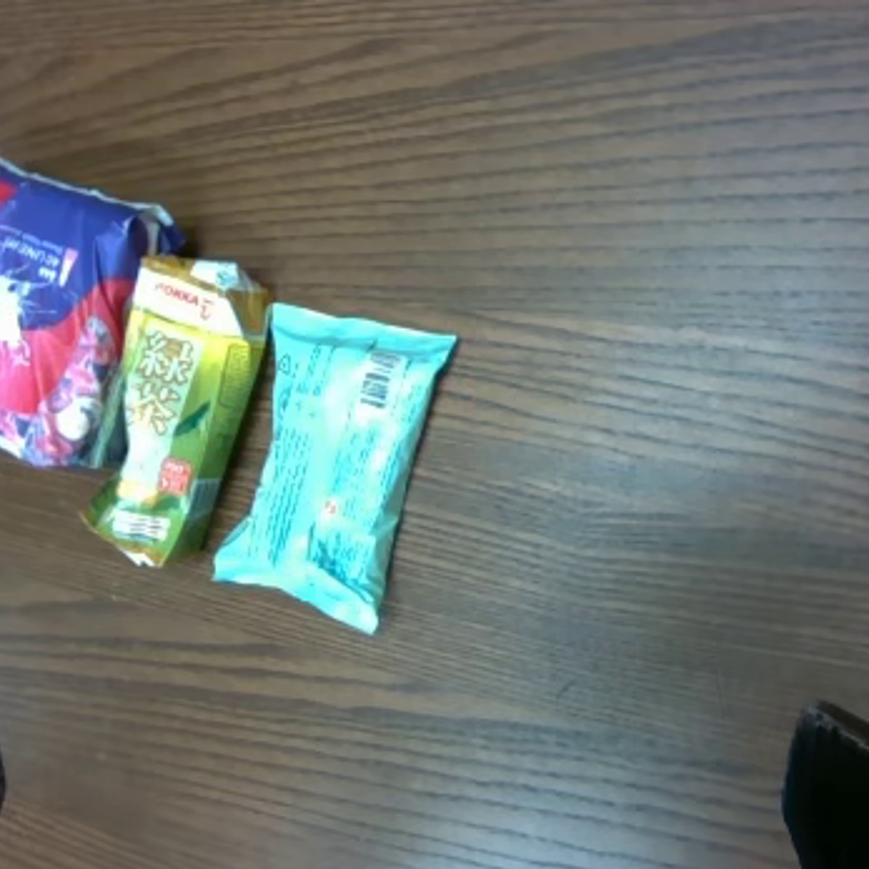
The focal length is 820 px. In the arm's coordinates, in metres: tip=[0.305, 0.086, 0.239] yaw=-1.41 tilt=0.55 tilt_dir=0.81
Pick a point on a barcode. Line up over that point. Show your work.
Barcode: pixel (381, 361)
Spot straight below the gripper: (604, 537)
Offset right in the picture ≈ -0.092 m
Offset up in the picture ≈ 0.072 m
Picture right, in the arm's axes = (cos(yaw), sin(yaw)) = (cos(-1.41), sin(-1.41)) = (0.160, -0.987)
Picture up, in the arm's axes = (-sin(yaw), cos(yaw)) = (0.987, 0.160)
Move = offset right × picture right + offset up × picture up = -0.092 × (0.160, -0.987) + 0.072 × (0.987, 0.160) = (0.056, 0.102) m
Goal = tip + move = (0.305, 0.086) + (0.056, 0.102) = (0.361, 0.188) m
Length of the move = √(0.056² + 0.102²) = 0.116 m
Already lined up (within 0.02 m)? 0.116 ≥ 0.02, so no
